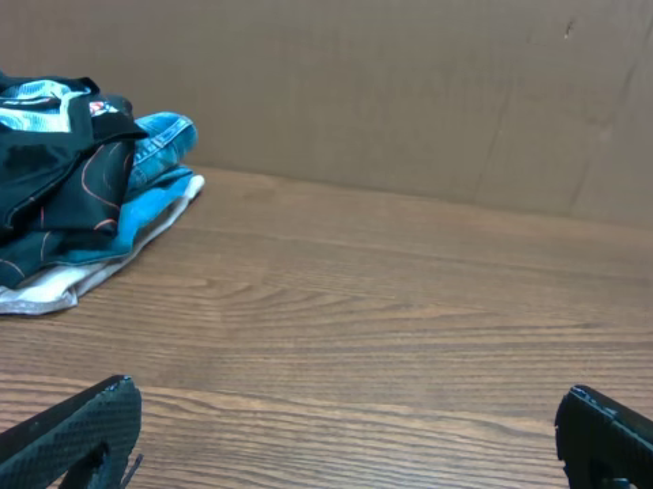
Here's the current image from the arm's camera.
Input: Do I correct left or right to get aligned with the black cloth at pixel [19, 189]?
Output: Left.
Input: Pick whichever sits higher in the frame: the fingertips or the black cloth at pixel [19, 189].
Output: The black cloth at pixel [19, 189] is higher in the frame.
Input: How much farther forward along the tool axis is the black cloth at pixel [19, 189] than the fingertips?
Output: Estimated 227 mm.
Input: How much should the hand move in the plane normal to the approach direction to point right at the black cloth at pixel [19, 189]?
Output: You'd move 238 mm to the left and 29 mm down.
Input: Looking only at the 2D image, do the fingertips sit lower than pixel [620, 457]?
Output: No.
